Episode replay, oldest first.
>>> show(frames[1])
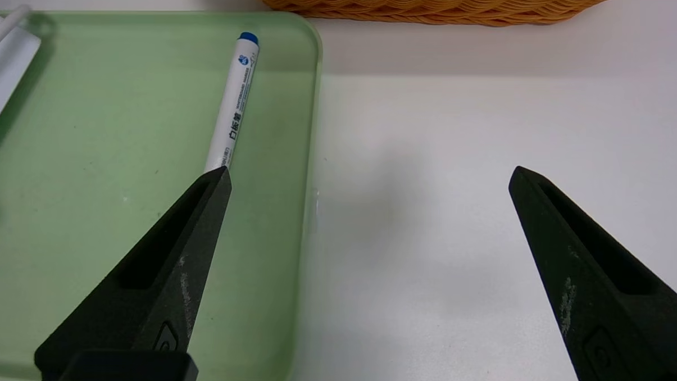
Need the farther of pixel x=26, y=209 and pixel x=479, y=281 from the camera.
Pixel x=26, y=209 is more distant.
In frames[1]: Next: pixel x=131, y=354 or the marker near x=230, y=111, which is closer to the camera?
Closer: pixel x=131, y=354
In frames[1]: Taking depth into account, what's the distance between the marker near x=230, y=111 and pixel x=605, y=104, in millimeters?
Close to 263 mm.
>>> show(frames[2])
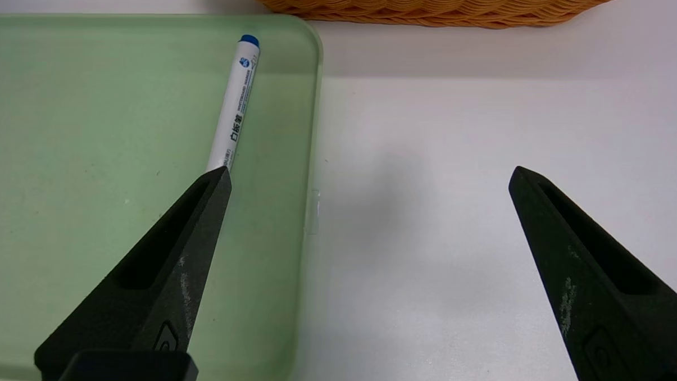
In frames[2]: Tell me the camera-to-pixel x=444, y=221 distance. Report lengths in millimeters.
Looks like 247 mm.
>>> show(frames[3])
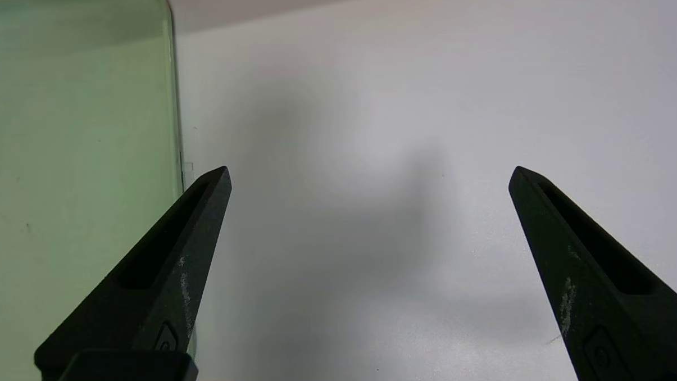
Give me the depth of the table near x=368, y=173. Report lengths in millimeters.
Looks like 215 mm.
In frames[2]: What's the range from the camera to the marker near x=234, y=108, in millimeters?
Somewhere near 260 mm.
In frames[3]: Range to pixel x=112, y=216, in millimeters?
Its depth is about 226 mm.
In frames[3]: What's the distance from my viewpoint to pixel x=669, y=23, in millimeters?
212 mm.
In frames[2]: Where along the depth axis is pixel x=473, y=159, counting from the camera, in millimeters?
256 mm or so.
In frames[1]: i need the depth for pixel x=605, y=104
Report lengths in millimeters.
Looks like 257 mm.
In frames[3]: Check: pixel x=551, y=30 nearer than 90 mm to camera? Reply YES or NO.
NO
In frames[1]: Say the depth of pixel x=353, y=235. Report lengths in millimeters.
247 mm from the camera.
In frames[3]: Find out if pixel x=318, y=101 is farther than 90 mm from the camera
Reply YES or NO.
YES
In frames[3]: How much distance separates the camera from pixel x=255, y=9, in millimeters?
About 245 mm.
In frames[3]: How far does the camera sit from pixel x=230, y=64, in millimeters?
Around 239 mm.
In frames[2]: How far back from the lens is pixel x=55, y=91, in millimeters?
Pixel x=55, y=91 sits about 297 mm away.
